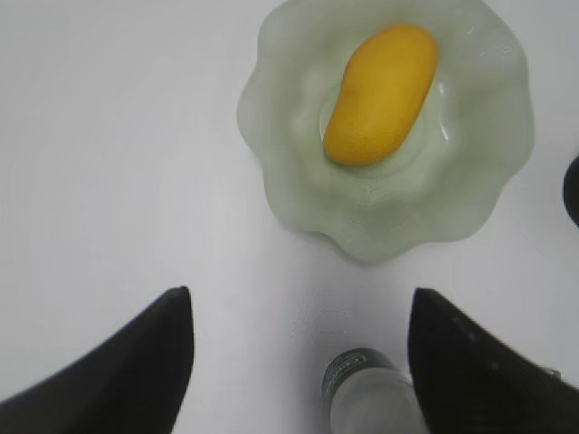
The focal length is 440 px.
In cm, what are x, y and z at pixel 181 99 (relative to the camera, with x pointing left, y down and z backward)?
(8.9, -8.5, -36.9)

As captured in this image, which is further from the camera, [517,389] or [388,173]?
[388,173]

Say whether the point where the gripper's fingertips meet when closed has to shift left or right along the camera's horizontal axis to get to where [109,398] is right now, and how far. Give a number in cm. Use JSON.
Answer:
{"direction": "left", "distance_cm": 3.1}

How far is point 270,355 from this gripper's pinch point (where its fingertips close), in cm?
25.2

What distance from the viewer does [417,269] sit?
1.189 feet

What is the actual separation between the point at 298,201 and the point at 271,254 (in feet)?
0.187

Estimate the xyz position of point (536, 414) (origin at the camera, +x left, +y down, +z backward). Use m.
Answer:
(-0.036, 0.031, -0.065)

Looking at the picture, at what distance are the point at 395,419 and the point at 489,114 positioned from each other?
8.87 inches

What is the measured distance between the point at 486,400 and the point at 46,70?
400 mm

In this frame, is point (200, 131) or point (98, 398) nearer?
point (98, 398)

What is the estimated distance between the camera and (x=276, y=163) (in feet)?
1.078

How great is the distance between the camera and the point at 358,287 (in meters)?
0.361

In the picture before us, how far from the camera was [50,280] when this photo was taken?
14.07 inches

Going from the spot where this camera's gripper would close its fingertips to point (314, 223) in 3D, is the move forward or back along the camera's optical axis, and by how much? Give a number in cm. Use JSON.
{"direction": "forward", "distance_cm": 20.6}

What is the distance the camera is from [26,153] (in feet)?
1.195

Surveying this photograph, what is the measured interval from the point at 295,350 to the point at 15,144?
0.922 ft

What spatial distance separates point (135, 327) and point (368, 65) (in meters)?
0.275

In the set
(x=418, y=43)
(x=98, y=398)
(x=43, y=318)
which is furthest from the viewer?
(x=43, y=318)

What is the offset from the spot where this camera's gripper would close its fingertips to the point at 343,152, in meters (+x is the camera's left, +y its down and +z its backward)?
(-0.038, -0.072, -0.212)

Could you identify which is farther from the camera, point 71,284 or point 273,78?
point 71,284

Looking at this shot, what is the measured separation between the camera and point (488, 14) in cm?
32.2

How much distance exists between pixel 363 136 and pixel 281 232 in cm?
10.3

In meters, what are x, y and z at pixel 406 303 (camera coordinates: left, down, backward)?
(-0.095, 0.083, -0.361)

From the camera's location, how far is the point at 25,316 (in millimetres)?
355

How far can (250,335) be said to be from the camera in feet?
1.170

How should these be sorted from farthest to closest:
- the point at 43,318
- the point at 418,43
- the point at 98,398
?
the point at 43,318
the point at 418,43
the point at 98,398

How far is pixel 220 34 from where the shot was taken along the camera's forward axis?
0.373 meters
